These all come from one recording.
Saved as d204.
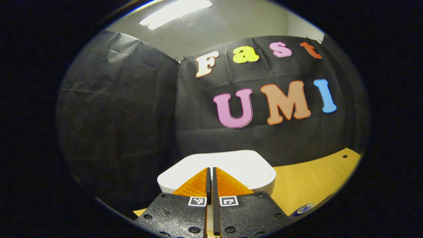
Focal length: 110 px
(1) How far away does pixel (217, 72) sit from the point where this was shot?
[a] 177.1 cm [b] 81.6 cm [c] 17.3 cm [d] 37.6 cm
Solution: b
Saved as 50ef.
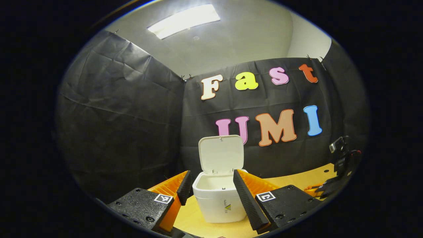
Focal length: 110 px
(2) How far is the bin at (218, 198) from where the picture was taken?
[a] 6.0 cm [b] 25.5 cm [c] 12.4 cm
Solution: b
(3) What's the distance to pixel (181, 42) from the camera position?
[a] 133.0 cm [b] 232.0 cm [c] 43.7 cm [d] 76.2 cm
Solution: a
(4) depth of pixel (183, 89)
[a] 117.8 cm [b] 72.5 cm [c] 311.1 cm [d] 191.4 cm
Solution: a
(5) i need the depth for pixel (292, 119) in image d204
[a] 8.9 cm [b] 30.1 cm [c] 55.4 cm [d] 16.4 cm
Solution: c
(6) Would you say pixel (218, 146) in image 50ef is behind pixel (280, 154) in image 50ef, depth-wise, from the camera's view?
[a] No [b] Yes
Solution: a
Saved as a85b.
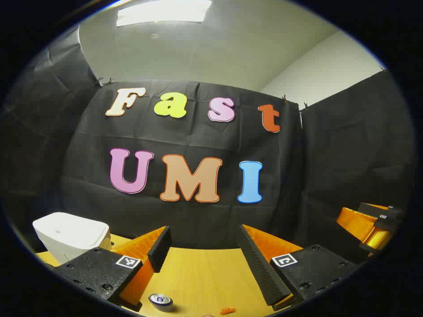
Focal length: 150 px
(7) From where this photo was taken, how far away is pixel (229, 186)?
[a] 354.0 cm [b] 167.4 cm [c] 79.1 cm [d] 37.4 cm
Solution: c
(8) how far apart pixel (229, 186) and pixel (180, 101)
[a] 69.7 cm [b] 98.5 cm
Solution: a
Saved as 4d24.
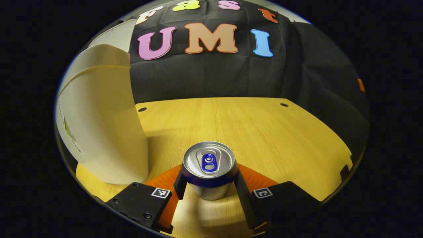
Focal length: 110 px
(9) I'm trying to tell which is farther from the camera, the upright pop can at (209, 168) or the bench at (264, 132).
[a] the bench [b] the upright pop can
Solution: a
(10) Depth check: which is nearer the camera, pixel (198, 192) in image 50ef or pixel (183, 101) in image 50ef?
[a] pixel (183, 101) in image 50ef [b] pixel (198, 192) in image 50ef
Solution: b
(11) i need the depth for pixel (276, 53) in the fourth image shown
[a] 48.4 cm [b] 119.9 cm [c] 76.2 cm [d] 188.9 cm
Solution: a
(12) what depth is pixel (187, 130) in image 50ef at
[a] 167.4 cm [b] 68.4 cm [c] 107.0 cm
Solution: c
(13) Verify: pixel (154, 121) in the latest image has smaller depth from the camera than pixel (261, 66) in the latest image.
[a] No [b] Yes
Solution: b
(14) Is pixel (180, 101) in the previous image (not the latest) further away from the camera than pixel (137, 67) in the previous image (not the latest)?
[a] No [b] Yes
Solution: a
